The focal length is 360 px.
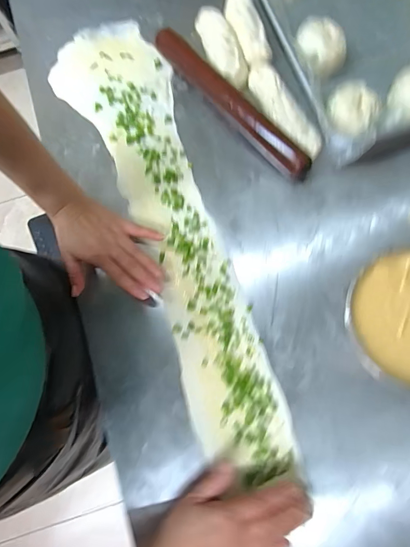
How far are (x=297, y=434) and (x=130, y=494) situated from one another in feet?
0.705

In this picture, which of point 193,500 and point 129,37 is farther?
point 129,37

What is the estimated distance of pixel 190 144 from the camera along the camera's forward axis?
22.52 inches

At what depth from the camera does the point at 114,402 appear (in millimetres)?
475

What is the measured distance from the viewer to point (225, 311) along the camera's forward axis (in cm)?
48.7

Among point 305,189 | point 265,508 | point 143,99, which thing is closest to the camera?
point 265,508

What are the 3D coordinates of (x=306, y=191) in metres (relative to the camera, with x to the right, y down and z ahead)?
(0.147, -0.119, 0.523)

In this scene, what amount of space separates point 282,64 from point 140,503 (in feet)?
2.078

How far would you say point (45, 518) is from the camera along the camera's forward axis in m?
1.160

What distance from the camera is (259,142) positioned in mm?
526

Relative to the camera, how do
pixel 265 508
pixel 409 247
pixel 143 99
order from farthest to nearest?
pixel 143 99 > pixel 409 247 > pixel 265 508

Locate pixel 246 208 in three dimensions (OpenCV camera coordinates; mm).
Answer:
(61, -95, 530)

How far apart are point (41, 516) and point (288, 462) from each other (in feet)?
3.595

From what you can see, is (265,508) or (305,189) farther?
(305,189)

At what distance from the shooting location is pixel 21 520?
3.809 feet

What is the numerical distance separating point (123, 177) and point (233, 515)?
0.460 meters

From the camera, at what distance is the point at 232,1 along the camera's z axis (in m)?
0.588

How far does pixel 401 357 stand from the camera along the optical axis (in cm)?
41.0

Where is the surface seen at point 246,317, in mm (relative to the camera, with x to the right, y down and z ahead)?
(55, 59, 484)

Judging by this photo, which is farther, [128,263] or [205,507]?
[128,263]

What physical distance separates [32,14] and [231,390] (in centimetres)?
88.1

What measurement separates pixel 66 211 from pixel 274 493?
1.355 ft

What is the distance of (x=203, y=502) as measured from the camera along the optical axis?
1.300 feet
